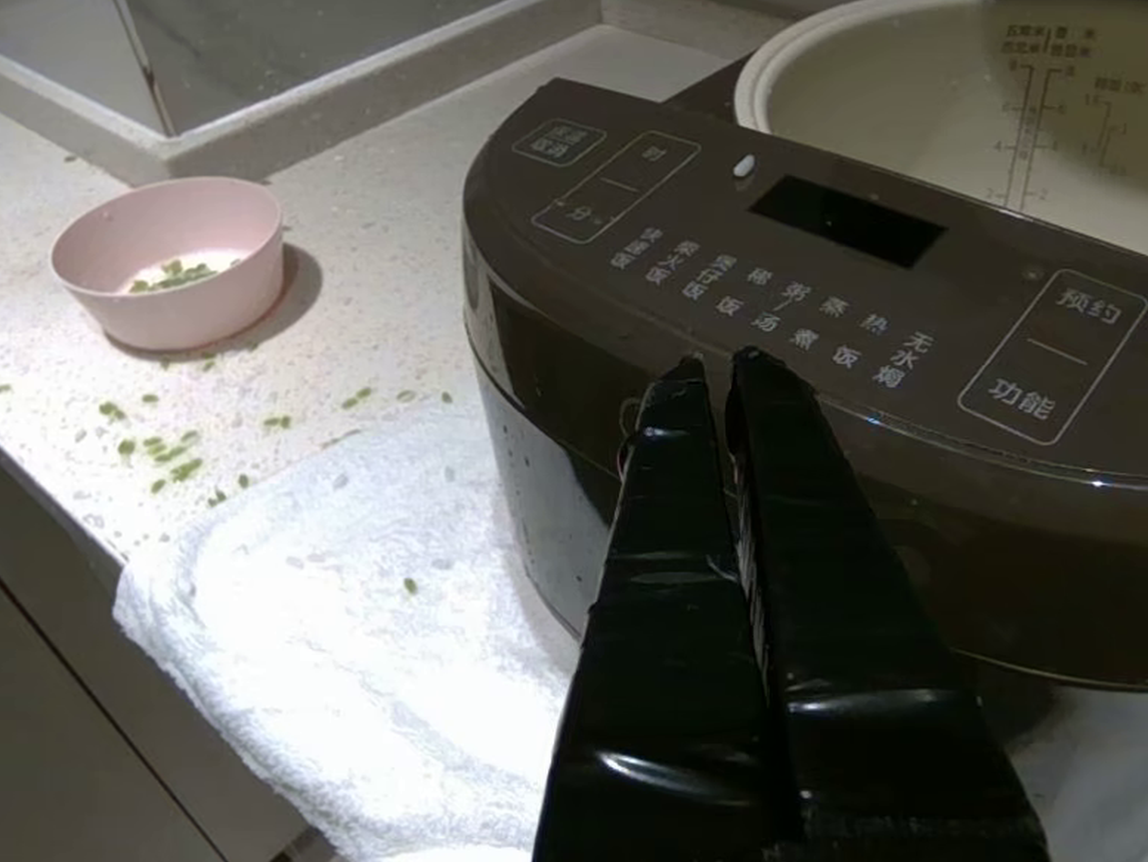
Query: To land on the pale pink bowl at 198,219, should the rice cooker move up or down on screen? Answer in JSON.
Result: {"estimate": "up"}
Query: If the white towel at 376,685 were picked up and set down at the pale pink bowl at 198,219, which way would it have moved across the image: left or right? Answer in JSON.
Result: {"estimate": "left"}
Query: The white towel at 376,685 is the destination. Which way should the rice cooker be pushed: left or right? Answer in JSON.
Result: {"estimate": "left"}
Query: Image-space vertical direction needed to move the pale pink bowl at 198,219 onto the white towel at 376,685: up or down? Answer in JSON.
Result: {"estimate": "down"}
Query: Is the pale pink bowl at 198,219 too wide for the fingers, given they open to 250 millimeters? Answer in JSON.
Result: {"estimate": false}
Query: depth check: moving the white towel at 376,685 to the pale pink bowl at 198,219, does it go closer to the camera or farther from it? Answer in JSON.
Result: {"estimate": "farther"}
